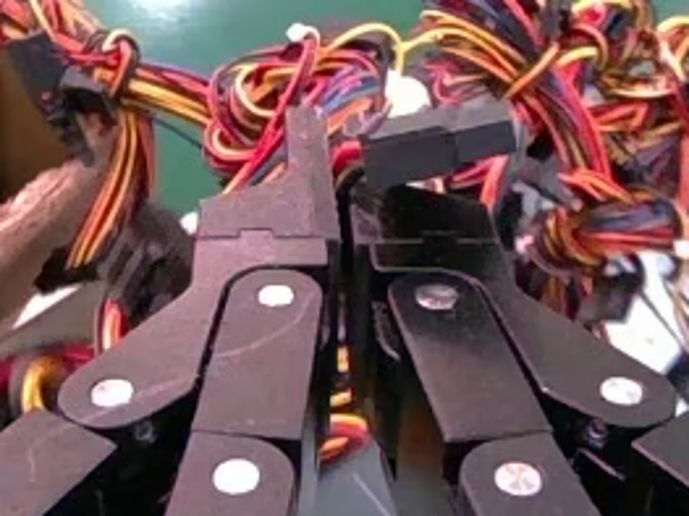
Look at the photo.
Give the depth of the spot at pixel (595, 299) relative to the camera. around 40.9 centimeters
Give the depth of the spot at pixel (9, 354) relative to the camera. around 43.2 centimeters
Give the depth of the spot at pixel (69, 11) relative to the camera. around 43.5 centimeters
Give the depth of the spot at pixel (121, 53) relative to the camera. around 41.1 centimeters
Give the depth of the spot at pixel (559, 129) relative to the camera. around 45.7 centimeters
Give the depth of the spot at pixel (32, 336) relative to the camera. around 44.8 centimeters
